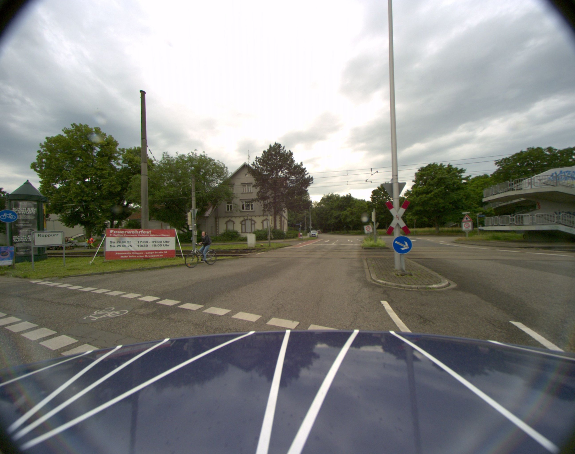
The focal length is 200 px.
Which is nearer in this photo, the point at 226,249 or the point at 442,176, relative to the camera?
the point at 226,249

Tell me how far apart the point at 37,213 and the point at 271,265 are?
16.0 m

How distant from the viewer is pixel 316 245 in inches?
890

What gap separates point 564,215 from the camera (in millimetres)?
16652

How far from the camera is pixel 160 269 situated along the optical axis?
941 centimetres

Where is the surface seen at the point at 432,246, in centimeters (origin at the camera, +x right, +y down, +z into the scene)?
(1222, 149, 1711)

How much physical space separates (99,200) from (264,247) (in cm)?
3600

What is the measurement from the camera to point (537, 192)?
15.3 m

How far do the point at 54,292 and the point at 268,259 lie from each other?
926 centimetres

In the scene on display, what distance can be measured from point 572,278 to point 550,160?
47631 millimetres

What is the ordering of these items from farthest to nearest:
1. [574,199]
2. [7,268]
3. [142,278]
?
[574,199], [7,268], [142,278]

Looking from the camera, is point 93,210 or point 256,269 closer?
point 256,269

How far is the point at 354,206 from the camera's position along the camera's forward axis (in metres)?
67.8

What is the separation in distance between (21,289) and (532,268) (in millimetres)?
18275

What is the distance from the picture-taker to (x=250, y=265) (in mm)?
10375

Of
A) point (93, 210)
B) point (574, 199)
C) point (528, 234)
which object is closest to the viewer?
point (574, 199)

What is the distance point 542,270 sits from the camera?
740cm

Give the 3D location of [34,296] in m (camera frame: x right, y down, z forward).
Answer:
(-7.39, 1.95, 5.88)

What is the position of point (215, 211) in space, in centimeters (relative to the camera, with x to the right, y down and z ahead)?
(-1430, -346, 3978)

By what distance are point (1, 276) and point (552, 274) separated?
2116 centimetres

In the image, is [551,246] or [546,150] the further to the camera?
[546,150]

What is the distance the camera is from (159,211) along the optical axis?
32.5 meters

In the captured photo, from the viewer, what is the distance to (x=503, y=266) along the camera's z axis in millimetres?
8510
